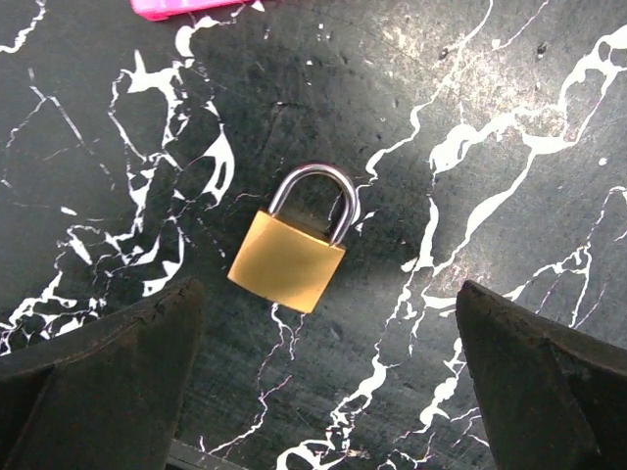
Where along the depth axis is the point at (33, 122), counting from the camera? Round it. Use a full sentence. The point at (33, 122) sits 16 centimetres from the camera.
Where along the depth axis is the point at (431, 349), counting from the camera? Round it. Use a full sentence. The point at (431, 349) sits 19 centimetres from the camera.
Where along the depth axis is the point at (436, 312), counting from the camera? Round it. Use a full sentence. The point at (436, 312) sits 18 centimetres from the camera.
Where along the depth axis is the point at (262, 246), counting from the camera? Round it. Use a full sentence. The point at (262, 246) sits 16 centimetres from the camera.
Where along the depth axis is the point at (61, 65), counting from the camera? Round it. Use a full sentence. The point at (61, 65) sits 16 centimetres from the camera.
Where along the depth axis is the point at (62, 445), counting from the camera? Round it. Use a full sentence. The point at (62, 445) sits 8 centimetres from the camera.
